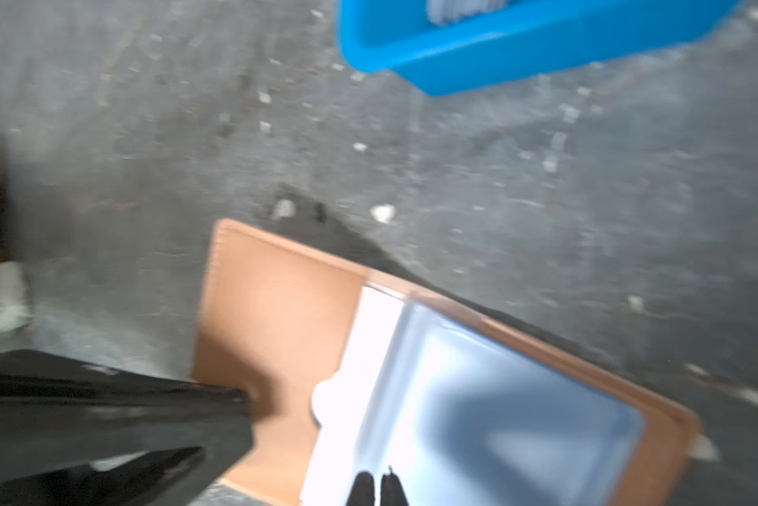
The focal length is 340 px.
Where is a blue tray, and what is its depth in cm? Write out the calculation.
Location: (553, 40)
Opposite edges: (339, 39), (691, 39)
Span in pixels = 691 − 339 = 352 px
Actual span ≈ 8.9 cm
Distance from the camera = focal length × actual span ÷ span in pixels = 340 × 8.9 ÷ 352 = 8.6 cm
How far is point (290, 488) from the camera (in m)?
0.15
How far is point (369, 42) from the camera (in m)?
0.09
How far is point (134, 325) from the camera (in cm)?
22.6
